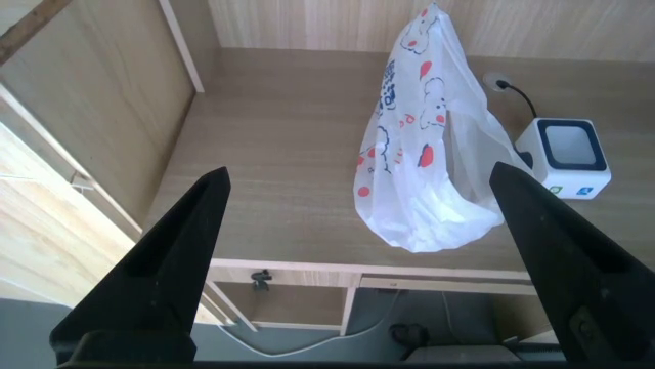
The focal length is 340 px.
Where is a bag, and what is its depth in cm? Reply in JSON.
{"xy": [435, 134], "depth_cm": 40.3}
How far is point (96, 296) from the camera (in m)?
0.07
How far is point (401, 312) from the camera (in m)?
1.11
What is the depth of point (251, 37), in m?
0.70
